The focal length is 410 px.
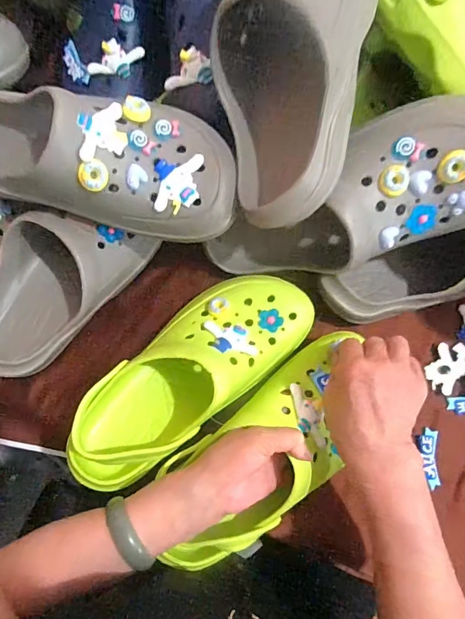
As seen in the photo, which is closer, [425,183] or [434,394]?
[425,183]

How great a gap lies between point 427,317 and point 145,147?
14.16 inches

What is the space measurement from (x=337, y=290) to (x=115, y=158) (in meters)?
0.26

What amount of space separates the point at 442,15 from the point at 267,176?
190 mm

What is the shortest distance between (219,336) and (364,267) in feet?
0.68

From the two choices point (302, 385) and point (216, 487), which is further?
point (302, 385)

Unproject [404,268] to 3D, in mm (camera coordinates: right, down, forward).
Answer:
(195, -40, 505)

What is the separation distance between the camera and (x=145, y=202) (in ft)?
1.26

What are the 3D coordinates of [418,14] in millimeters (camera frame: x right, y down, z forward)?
(156, -242, 412)

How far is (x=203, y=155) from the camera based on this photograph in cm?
39.0

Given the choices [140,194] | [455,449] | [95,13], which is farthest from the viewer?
[95,13]

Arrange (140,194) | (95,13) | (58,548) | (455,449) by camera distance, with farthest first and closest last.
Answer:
1. (95,13)
2. (455,449)
3. (140,194)
4. (58,548)

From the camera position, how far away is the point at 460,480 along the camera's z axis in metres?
0.45

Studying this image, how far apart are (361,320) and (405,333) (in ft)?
0.25

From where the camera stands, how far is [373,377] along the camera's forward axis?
0.33 m

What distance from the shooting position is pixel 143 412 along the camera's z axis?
418 mm

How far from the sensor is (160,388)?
1.414ft

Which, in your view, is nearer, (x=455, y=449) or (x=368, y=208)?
(x=368, y=208)

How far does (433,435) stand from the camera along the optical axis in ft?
1.47

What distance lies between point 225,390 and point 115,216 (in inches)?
7.29

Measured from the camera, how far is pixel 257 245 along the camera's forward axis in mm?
496

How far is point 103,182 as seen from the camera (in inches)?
14.36

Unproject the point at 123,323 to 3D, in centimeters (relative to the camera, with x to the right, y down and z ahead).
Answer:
(-12.7, 2.0, 47.8)
